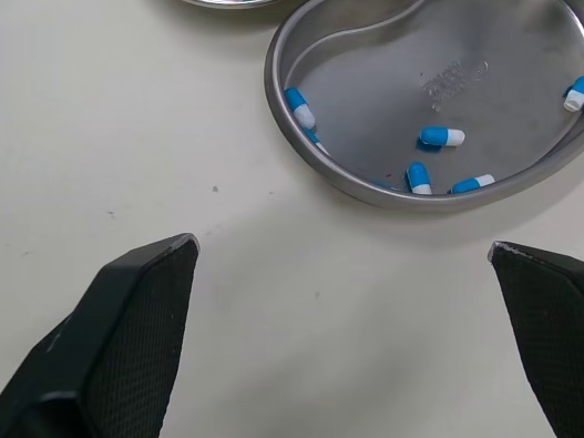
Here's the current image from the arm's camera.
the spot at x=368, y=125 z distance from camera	18.9 cm
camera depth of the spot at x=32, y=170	17.7 cm
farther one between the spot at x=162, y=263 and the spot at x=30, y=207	the spot at x=30, y=207
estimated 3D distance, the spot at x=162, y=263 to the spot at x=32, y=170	12.8 cm
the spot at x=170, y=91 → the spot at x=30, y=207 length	7.3 cm
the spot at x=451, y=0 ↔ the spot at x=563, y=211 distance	11.7 cm
